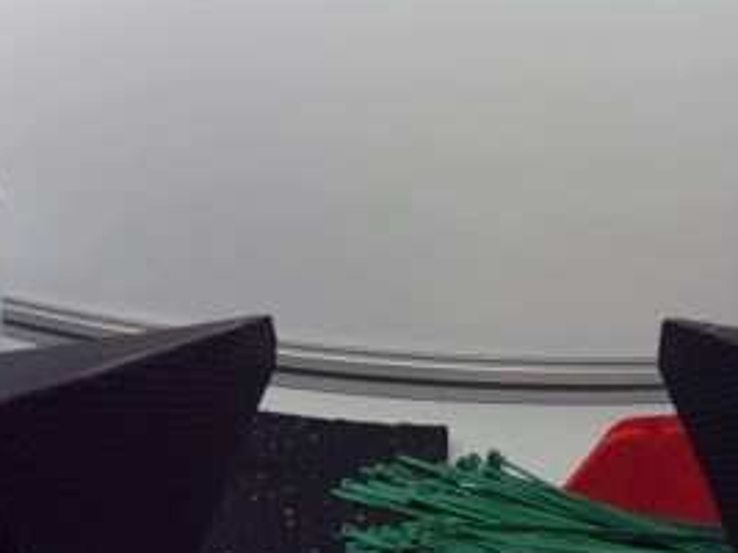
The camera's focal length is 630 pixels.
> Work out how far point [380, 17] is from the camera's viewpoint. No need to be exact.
About 59 centimetres.
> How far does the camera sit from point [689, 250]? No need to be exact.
About 60 centimetres.
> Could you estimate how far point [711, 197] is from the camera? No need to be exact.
About 58 centimetres.
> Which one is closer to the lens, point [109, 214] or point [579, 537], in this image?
Point [579, 537].
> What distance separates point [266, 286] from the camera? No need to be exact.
About 67 centimetres.
